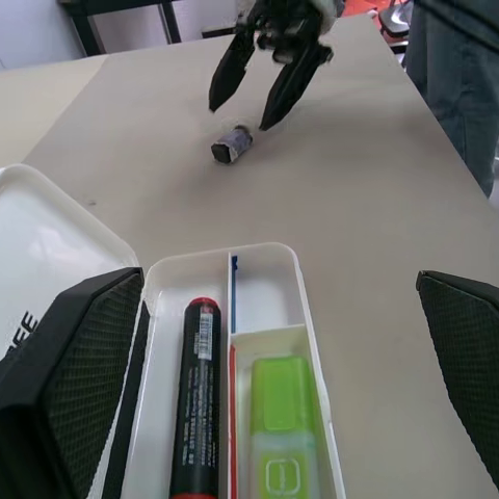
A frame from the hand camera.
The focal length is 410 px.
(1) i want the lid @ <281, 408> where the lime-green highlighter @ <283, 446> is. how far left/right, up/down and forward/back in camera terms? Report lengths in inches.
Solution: 0.0 inches right, 0.4 inches down, 0.4 inches back
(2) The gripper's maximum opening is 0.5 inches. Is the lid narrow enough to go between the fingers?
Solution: no
